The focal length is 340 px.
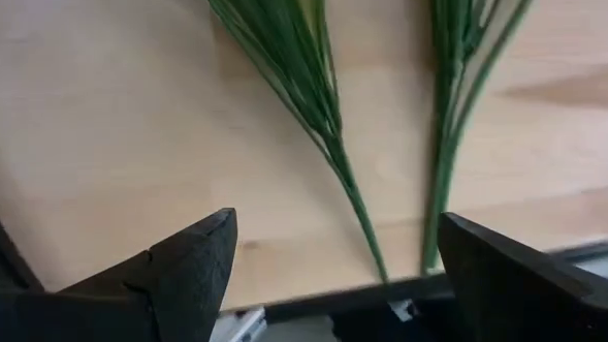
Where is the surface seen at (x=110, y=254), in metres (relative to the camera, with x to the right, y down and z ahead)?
(-0.096, 0.042, 0.167)

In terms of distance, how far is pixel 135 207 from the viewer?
15.6 cm

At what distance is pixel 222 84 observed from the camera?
134 millimetres

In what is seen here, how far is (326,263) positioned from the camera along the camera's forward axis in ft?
0.644

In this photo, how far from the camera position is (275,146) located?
5.98 inches

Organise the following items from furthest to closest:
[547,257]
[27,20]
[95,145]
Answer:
[95,145] > [27,20] > [547,257]

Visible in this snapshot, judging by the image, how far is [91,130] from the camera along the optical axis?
135 mm

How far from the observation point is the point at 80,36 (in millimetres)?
117

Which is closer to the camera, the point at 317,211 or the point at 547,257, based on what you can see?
the point at 547,257

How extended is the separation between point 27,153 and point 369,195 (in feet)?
0.499

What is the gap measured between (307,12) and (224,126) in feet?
0.186

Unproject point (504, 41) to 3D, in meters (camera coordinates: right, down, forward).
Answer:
(0.089, -0.057, 0.144)

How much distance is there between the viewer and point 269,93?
13.9 cm

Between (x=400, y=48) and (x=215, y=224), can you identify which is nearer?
(x=215, y=224)

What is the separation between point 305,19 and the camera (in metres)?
0.126

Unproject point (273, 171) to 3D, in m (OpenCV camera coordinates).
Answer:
(-0.015, 0.000, 0.158)

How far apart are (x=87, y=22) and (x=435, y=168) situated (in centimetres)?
16.3

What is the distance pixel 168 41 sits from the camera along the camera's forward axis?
12.3cm

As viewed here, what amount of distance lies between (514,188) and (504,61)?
0.263 ft

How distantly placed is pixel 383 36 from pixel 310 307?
16.5 centimetres

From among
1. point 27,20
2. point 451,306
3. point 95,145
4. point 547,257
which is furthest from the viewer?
point 451,306

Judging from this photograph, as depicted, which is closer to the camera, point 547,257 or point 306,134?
point 547,257

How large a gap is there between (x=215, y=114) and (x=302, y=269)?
4.11 inches
